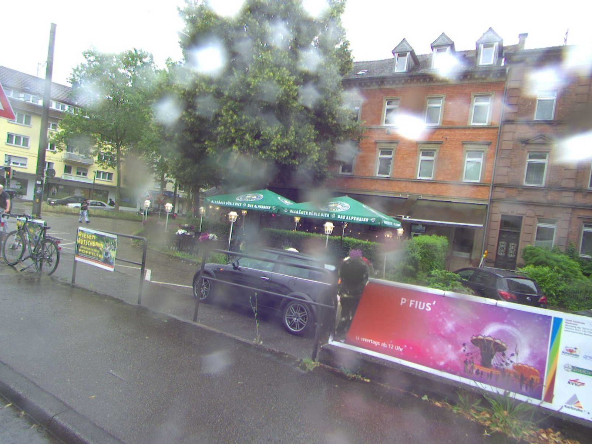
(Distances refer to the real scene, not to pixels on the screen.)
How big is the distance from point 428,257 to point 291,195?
13041mm

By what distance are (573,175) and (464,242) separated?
6620 mm

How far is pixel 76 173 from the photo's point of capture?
52730mm

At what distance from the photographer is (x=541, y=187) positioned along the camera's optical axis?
21064 millimetres

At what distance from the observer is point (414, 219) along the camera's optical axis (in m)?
21.5

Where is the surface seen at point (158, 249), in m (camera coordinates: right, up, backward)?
(-6.45, -1.26, -16.98)

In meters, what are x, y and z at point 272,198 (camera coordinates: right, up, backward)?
(-1.06, 0.99, -16.06)

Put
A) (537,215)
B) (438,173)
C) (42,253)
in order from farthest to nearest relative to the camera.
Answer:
(438,173) > (537,215) > (42,253)

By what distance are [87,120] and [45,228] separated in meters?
33.3

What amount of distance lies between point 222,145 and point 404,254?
11.6 meters

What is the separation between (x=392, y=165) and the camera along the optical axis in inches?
1002

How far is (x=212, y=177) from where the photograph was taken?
2149cm

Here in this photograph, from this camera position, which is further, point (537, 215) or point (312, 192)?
point (312, 192)

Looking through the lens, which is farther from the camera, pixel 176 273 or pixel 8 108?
pixel 176 273

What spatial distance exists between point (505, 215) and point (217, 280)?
66.5ft

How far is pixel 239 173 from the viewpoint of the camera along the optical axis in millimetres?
18953

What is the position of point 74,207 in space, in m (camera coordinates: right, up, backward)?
(-21.47, 1.31, -35.07)

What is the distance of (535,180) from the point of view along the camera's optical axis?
21.9m

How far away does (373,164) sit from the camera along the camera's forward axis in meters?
26.0

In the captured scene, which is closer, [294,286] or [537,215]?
[294,286]

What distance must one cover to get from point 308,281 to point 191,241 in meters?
11.5

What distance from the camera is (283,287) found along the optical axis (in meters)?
6.79

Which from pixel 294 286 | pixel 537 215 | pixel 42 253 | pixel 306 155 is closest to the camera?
pixel 294 286
